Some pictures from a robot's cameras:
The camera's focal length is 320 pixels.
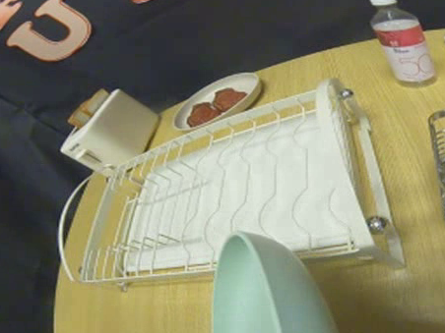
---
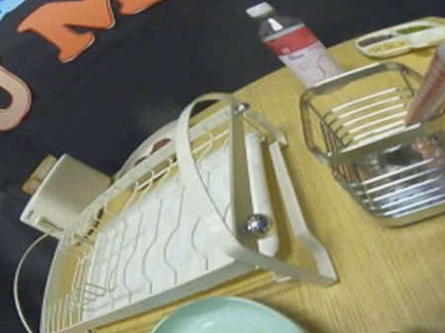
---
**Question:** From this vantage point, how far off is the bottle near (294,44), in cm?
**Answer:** 37.4

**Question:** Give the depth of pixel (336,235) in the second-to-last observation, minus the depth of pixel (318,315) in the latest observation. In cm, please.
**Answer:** 11.2

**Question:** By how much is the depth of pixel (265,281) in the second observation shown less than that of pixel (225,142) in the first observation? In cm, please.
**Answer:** 27.3

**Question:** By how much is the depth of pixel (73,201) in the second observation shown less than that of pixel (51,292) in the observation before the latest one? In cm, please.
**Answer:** 34.0

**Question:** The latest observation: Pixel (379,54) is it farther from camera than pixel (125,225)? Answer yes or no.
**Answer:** No

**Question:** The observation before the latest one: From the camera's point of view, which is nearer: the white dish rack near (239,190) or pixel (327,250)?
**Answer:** pixel (327,250)

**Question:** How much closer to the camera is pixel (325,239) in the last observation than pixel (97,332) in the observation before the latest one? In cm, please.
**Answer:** 23.2

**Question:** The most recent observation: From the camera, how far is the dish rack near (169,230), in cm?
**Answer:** 38.6

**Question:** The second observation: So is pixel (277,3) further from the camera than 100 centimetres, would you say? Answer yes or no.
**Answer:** No

